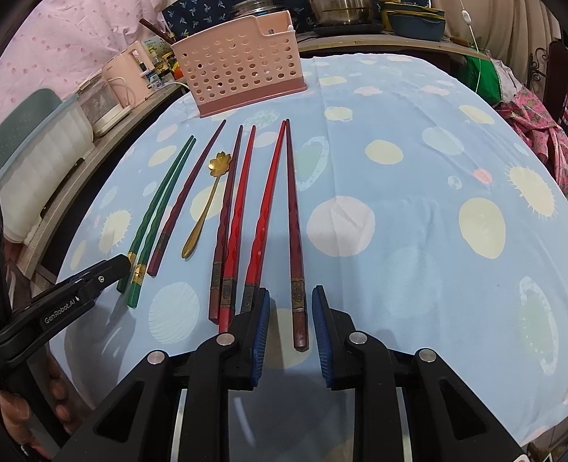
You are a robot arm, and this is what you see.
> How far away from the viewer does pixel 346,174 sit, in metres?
Close to 0.174 metres.
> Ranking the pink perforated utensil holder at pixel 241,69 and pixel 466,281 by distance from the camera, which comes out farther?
The pink perforated utensil holder at pixel 241,69 is the more distant one.
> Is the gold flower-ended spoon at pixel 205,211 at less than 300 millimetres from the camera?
yes
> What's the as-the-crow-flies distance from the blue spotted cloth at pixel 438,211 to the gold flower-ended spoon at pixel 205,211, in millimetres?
183 millimetres or so.
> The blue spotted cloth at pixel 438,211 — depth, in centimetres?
About 13.2 centimetres.
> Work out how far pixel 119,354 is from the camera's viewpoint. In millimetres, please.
127 millimetres.
